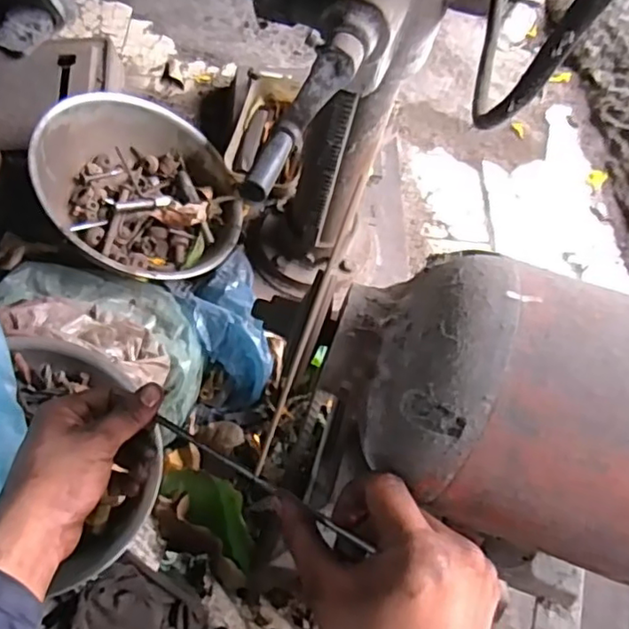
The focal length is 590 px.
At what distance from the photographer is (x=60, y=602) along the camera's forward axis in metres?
0.508

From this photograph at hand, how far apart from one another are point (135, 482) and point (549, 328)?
0.883ft

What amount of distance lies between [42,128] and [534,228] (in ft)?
2.365

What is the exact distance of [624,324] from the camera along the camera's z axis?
1.034 feet

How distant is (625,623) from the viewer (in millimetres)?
711

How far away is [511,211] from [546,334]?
70.6 centimetres

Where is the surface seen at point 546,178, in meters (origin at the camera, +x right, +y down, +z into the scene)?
(0.349, -0.213, 1.004)

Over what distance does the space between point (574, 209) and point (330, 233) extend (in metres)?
0.458

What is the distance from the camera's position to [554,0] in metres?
1.195

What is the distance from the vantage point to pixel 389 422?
0.321m

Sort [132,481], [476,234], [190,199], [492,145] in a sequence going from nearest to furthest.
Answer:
[132,481], [190,199], [476,234], [492,145]

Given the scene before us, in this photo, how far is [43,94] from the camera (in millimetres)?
867

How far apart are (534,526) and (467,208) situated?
696 mm

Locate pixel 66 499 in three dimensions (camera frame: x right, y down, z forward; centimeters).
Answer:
(-14.4, 10.8, 32.2)

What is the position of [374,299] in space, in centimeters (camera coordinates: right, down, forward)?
(3.1, -0.9, 34.6)

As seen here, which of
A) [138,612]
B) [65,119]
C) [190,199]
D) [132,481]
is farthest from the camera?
[190,199]

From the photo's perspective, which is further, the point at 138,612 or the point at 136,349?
the point at 136,349

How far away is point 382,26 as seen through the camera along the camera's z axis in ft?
1.383

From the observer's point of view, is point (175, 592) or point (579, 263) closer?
point (175, 592)

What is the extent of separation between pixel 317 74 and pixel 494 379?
251mm

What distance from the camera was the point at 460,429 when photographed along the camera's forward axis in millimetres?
298

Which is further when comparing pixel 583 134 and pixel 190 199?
pixel 583 134

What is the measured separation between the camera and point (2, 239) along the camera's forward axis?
679 mm
